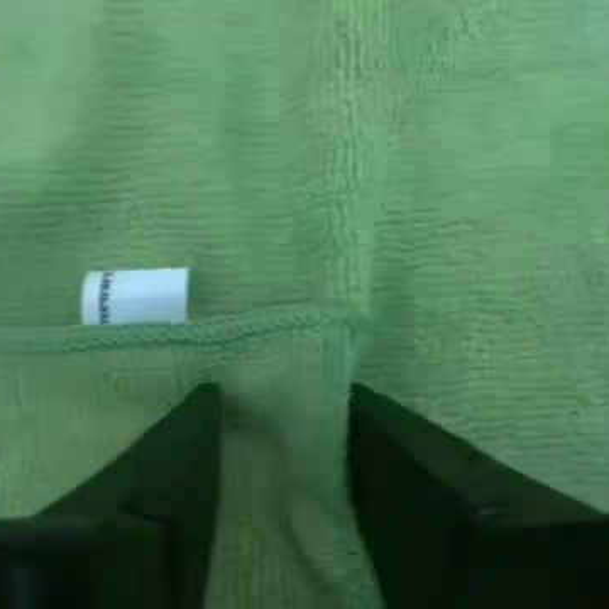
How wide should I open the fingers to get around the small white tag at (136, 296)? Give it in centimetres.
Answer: Approx. 1.1 centimetres
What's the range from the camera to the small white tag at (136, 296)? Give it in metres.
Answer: Approx. 0.107 metres
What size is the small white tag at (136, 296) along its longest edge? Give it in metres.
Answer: Approx. 0.021 metres
